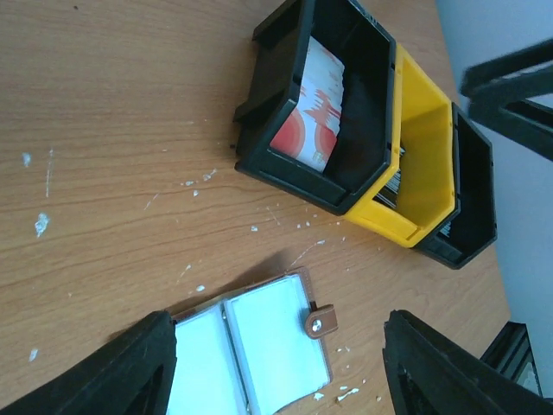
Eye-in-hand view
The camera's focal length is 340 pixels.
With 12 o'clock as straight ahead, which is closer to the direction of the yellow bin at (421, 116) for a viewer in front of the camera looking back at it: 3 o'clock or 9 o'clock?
9 o'clock

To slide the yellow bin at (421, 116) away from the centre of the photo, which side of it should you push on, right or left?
Left

